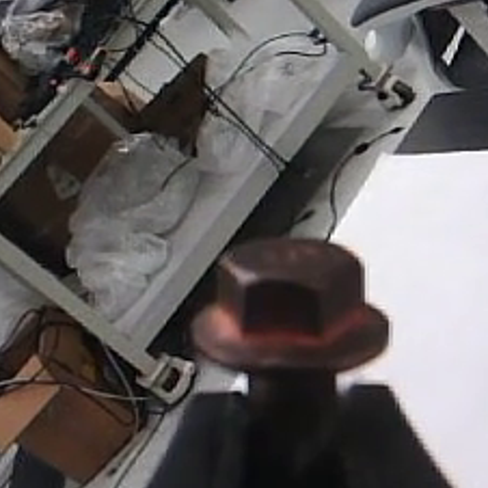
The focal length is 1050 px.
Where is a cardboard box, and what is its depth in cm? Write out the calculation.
Pixel: (72, 428)
Edge pixels: (15, 444), (96, 363)
Size in pixels = √((96 - 15)² + (444 - 363)²) = 115 px
True size ≈ 23.4 cm
Distance = focal length · true size / size in pixels = 1050 · 23.4 / 115 = 213.7 cm
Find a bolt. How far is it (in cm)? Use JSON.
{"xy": [288, 320], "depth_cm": 9.5}
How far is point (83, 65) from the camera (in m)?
2.30
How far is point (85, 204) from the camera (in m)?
2.60
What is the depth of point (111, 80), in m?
2.85
